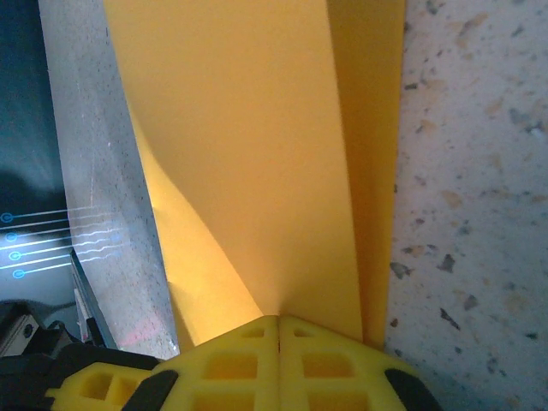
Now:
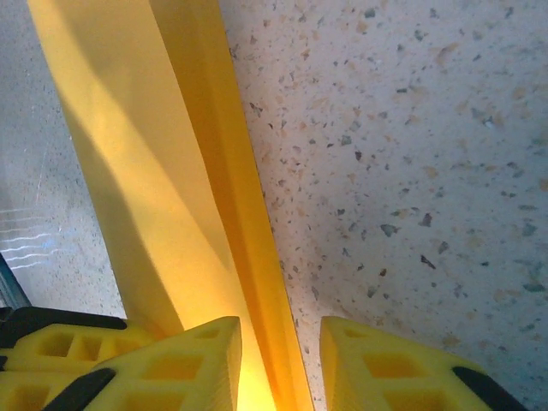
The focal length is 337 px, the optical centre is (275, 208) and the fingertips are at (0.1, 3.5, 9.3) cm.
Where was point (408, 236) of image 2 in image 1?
[423, 282]
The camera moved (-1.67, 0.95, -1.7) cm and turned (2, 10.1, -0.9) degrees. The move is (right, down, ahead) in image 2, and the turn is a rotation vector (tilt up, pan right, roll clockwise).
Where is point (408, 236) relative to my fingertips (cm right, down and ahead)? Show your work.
Match in image 1: (423, 282)
Lens distortion: small
With the camera's turn undone = (423, 282) rotated by (-2, -10.1, 0.9) degrees = (356, 292)
Disparity in y = 292 - 236 = 56 px
Pixels from centre = 292 - 208 = 84 px
Depth = (focal length × move down - pixels from centre × move ahead) / disparity = (337 × 0.95 - 84 × (-1.7)) / 56 = (320.15 - (-142.8)) / 56 = 462.95 / 56 = 8.3 cm
Right of the camera = (x - centre x) × depth / focal length = (408 - 275) × 8.3 / 337 = 3.3 cm
Down from the camera = (y - centre y) × depth / focal length = (236 - 208) × 8.3 / 337 = 0.7 cm
From the fingertips = (right, down, depth) - fingertips = (3.3, 0.7, 8.3) - (0.1, 3.5, 9.3) = (3.2, -2.8, -1.0) cm
Between the fingers? no
